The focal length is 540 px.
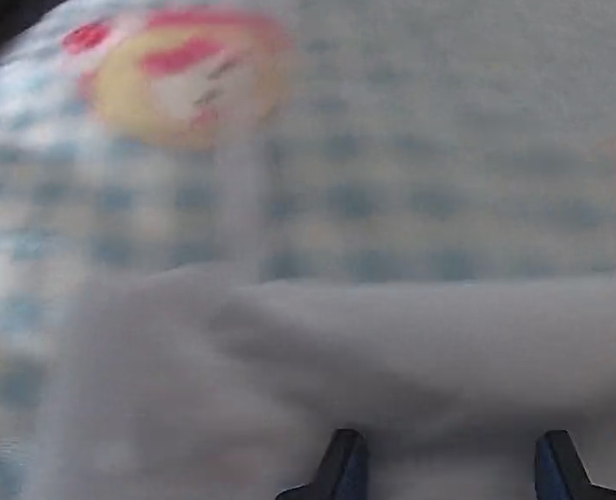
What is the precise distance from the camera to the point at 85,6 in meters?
0.30

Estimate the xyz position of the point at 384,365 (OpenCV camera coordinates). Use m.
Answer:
(0.017, 0.026, 0.120)

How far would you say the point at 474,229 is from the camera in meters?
0.19

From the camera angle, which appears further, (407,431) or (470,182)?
(470,182)

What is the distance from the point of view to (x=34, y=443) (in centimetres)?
12.9

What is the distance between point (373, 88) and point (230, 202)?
9.5cm

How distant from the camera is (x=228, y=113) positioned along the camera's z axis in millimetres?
230

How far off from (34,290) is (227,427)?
9.1 centimetres

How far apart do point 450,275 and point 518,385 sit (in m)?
0.07

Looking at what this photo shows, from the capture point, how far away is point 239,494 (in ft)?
0.37

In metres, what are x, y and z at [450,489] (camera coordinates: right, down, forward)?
(0.031, 0.054, 0.110)

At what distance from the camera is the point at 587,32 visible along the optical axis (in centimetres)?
30.3

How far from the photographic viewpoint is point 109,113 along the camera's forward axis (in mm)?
230

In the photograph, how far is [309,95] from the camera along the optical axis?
24.0cm

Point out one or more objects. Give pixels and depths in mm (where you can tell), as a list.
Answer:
- blue-checked cover (371, 149): 216 mm
- pale lilac-white garment (543, 357)

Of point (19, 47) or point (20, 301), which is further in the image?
point (19, 47)

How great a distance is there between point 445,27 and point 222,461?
0.867ft

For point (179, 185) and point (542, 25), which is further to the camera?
point (542, 25)
